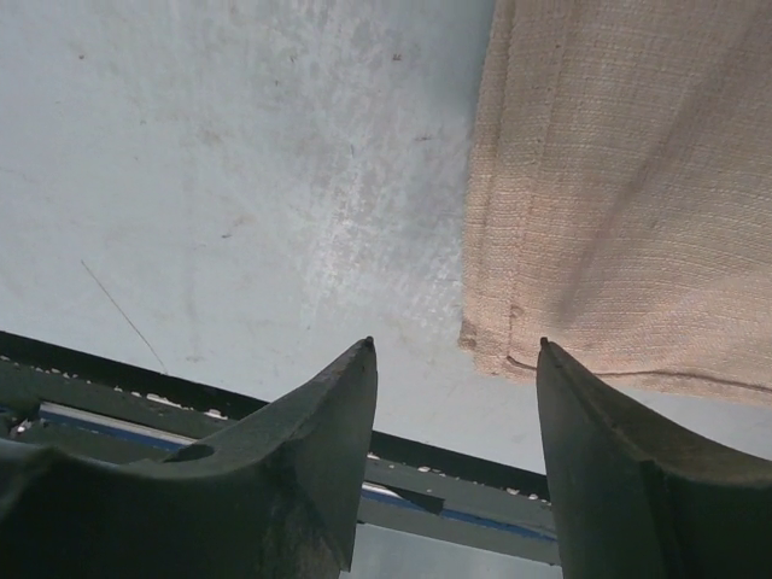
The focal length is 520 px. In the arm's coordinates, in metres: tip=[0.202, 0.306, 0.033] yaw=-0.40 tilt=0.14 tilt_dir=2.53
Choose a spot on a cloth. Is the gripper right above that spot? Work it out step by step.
Cloth: pixel (718, 217)
Where the gripper would land: (465, 291)
Gap right in the image ≈ 0.064 m
Gap up in the image ≈ 0.037 m
Image right, in the arm's axes = (cos(yaw), sin(yaw)) = (cos(-0.40), sin(-0.40)) = (0.921, -0.389)
Image up, in the arm's axes = (-sin(yaw), cos(yaw)) = (0.389, 0.921)
Move = gap right × image right + gap up × image up = 0.064 × (0.921, -0.389) + 0.037 × (0.389, 0.921) = (0.073, 0.009) m
Target = tip + move = (0.202, 0.306) + (0.073, 0.009) = (0.275, 0.315) m
Length of the move = √(0.073² + 0.009²) = 0.074 m
Lined up (within 0.02 m)? 0.074 ≥ 0.02, so no
